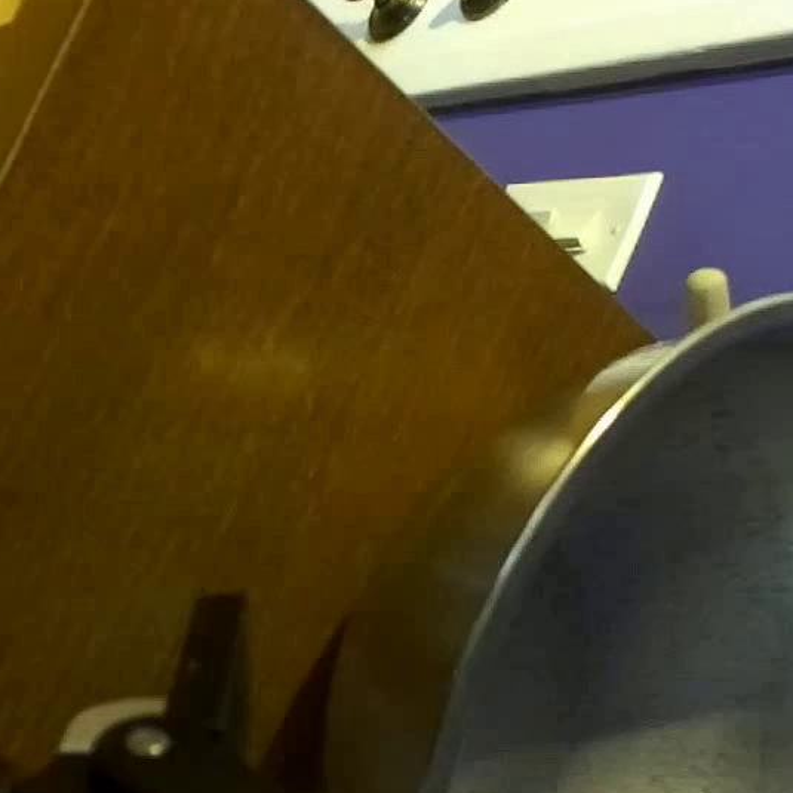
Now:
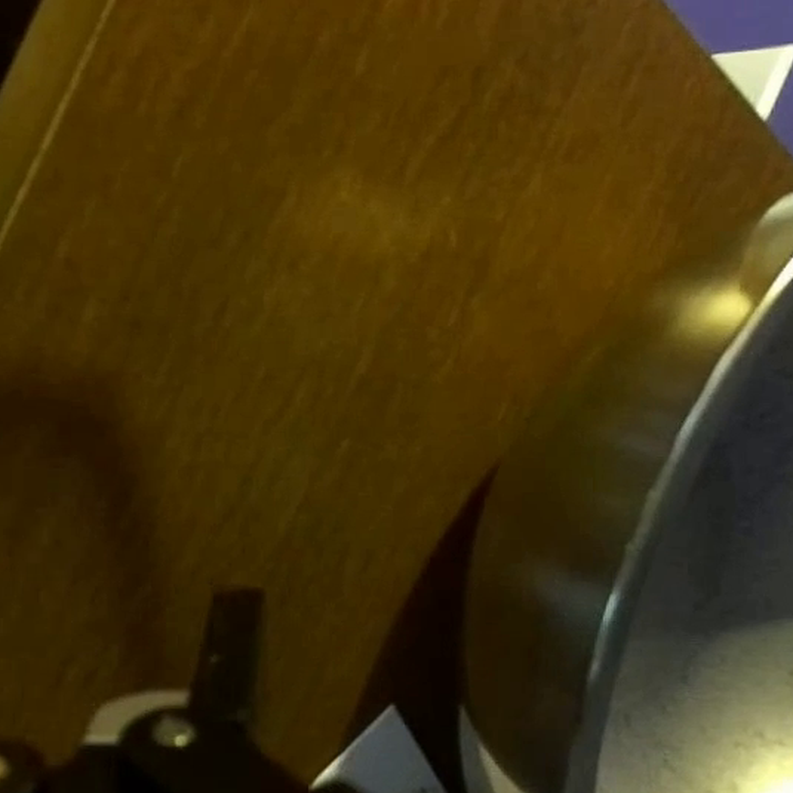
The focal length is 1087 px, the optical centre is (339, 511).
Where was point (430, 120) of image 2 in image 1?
[284, 300]
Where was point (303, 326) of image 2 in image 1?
[169, 487]
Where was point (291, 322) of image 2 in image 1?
[158, 484]
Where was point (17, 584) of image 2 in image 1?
out of view
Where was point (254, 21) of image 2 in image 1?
[116, 224]
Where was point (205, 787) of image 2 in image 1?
on the gripper
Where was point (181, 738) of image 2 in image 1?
on the gripper
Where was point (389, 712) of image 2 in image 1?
out of view
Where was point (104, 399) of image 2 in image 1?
out of view
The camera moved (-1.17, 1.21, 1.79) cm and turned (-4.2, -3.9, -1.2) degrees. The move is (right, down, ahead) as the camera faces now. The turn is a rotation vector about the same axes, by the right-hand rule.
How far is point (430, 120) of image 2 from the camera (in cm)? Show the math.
Match in image 1: (284, 300)
Lens distortion: small
With the camera's turn undone = (284, 300) rotated by (4.2, 3.9, 1.2) degrees = (363, 216)
Shift in y = 216 - 120 = 96 px
Pixels from centre = 216 - 511 = -295 px
Depth = (focal length * move down - pixels from centre * move ahead) / shift = (1087 * 1.21 - (-295) * 1.79) / 96 = (1315.27 - (-528.05)) / 96 = 1843.32 / 96 = 19.2 cm
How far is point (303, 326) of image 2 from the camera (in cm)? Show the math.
Match in image 1: (169, 487)
Lens distortion: small
With the camera's turn undone = (169, 487) rotated by (4.2, 3.9, 1.2) degrees = (245, 405)
Shift in y = 405 - 326 = 79 px
Pixels from centre = 405 - 511 = -106 px
Depth = (focal length * move down - pixels from centre * move ahead) / shift = (1087 * 1.21 - (-106) * 1.79) / 79 = (1315.27 - (-189.74)) / 79 = 1505.01 / 79 = 19.1 cm
